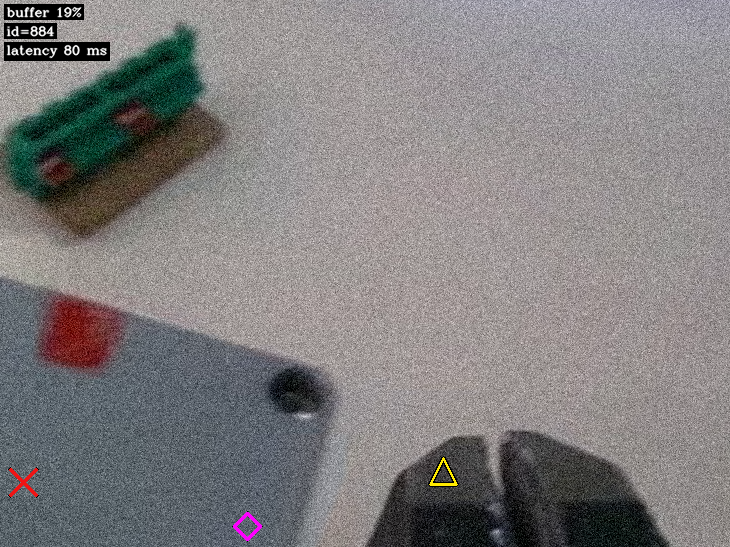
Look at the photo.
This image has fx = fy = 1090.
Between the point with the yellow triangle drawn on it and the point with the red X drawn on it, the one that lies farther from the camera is the point with the red X drawn on it.
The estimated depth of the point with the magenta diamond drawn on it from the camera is 0.12 m.
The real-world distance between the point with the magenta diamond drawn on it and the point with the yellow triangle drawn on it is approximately 0.05 m.
